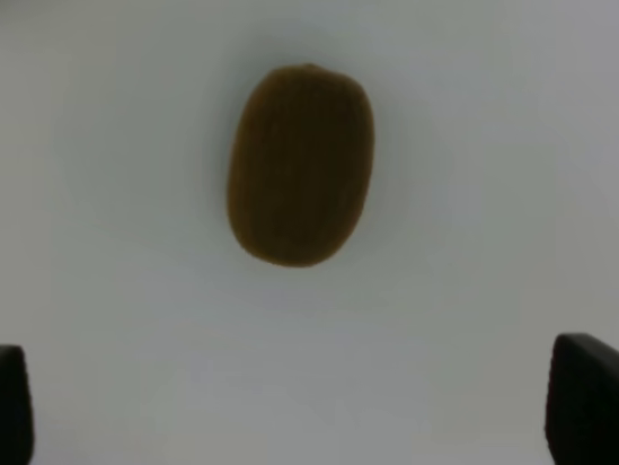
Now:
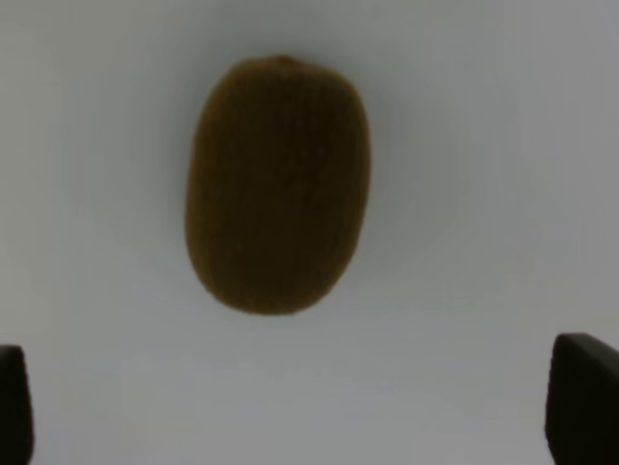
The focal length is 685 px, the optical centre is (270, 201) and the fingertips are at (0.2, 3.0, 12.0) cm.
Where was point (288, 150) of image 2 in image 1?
[316, 129]
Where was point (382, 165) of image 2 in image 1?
[381, 157]
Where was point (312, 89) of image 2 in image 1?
[336, 84]
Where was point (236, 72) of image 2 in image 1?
[275, 72]
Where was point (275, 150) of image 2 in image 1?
[307, 130]
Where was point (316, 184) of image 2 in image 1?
[336, 157]
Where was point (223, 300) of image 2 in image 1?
[256, 254]
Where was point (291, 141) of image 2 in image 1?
[319, 123]
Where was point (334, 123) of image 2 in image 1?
[352, 110]
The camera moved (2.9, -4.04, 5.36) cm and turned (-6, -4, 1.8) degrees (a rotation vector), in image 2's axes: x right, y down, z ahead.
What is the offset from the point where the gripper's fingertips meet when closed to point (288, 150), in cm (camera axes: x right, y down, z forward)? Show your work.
Same point in image 1: (316, 129)
Lens distortion: small
Without the rotation = (316, 129) rotated by (6, 4, -1.8) degrees = (362, 52)
Disparity in y = 52 − 150 = -98 px
Pixels from centre = 52 − 201 = -149 px
Depth = (focal length × move down − pixels from centre × move ahead) / disparity = (685 × (-4.04) − (-149) × 5.36) / (-98) = (-2767.4 − (-798.64)) / (-98) = -1968.76 / (-98) = 20.1 cm
Right of the camera = (x − centre x) × depth / focal length = (288 − 270) × 20.1 / 685 = 0.5 cm
Down from the camera = (y − centre y) × depth / focal length = (150 − 201) × 20.1 / 685 = -1.5 cm
From the fingertips = (right, down, depth) − fingertips = (0.5, -1.5, 20.1) − (0.2, 3.0, 12.0) = (0.3, -4.5, 8.1) cm
Is that point where the fingertips would close? no
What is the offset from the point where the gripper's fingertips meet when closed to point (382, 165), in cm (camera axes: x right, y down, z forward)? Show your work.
Same point in image 1: (381, 157)
Lens distortion: small
Without the rotation = (381, 157) rotated by (6, 4, -1.8) degrees = (430, 79)
Disparity in y = 79 − 165 = -86 px
Pixels from centre = 79 − 201 = -122 px
Depth = (focal length × move down − pixels from centre × move ahead) / disparity = (685 × (-4.04) − (-122) × 5.36) / (-86) = (-2767.4 − (-653.92)) / (-86) = -2113.48 / (-86) = 24.6 cm
Right of the camera = (x − centre x) × depth / focal length = (382 − 270) × 24.6 / 685 = 4.0 cm
Down from the camera = (y − centre y) × depth / focal length = (165 − 201) × 24.6 / 685 = -1.3 cm
From the fingertips = (right, down, depth) − fingertips = (4.0, -1.3, 24.6) − (0.2, 3.0, 12.0) = (3.8, -4.3, 12.6) cm
Is that point where the fingertips would close? no
